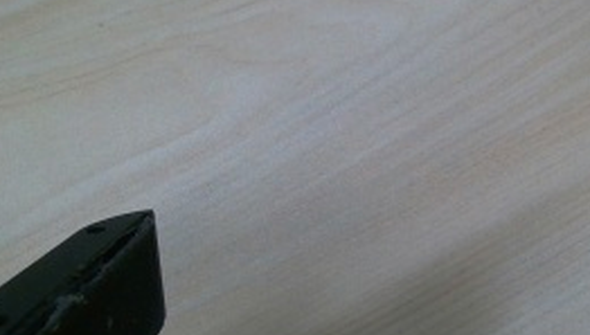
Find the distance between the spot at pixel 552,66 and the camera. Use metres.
Around 0.143 metres.
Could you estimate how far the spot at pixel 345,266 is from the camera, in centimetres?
Around 13.0 centimetres.
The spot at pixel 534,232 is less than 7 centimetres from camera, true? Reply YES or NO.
NO.
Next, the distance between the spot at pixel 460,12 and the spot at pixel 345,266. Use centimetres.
Around 8.7 centimetres.
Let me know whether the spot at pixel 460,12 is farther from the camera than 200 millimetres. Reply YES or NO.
NO.
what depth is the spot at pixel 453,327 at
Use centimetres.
Around 12.2 centimetres.
